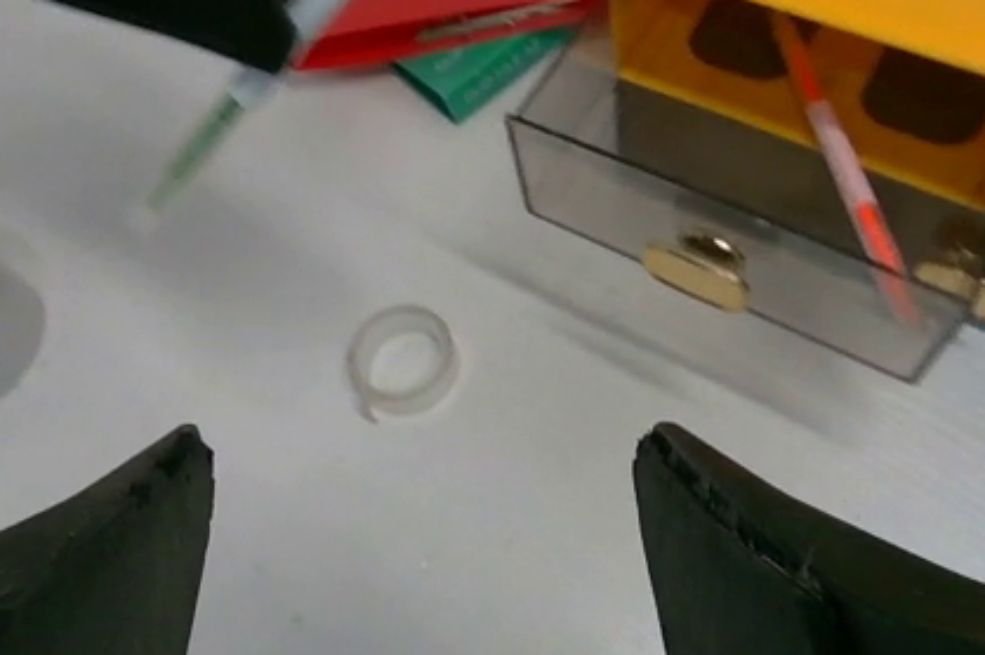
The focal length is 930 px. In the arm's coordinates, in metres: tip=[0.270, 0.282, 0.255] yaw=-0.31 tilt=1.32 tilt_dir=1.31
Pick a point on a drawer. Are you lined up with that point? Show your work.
Drawer: pixel (729, 210)
Going straight down, the gripper lands at: (557, 648)
Offset right in the picture ≈ 0.073 m
Offset up in the picture ≈ 0.112 m
Picture right, in the arm's axes = (cos(yaw), sin(yaw)) = (cos(-0.31), sin(-0.31)) = (0.952, -0.305)
Picture up, in the arm's axes = (-sin(yaw), cos(yaw)) = (0.305, 0.952)
Move = offset right · picture right + offset up · picture up = 0.073 · (0.952, -0.305) + 0.112 · (0.305, 0.952) = (0.104, 0.084) m
Target = tip + move = (0.270, 0.282) + (0.104, 0.084) = (0.374, 0.366) m
Length of the move = √(0.104² + 0.084²) = 0.134 m
Lined up (within 0.02 m)? 0.134 ≥ 0.02, so no
